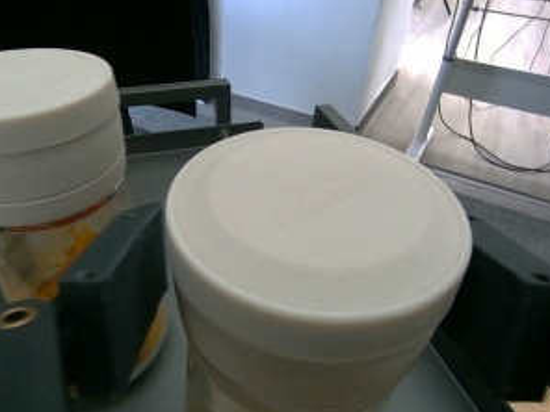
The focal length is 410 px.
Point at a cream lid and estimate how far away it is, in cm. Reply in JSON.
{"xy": [320, 240], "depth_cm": 6.6}
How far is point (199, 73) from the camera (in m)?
1.544
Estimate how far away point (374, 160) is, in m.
0.083
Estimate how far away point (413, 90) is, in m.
2.183
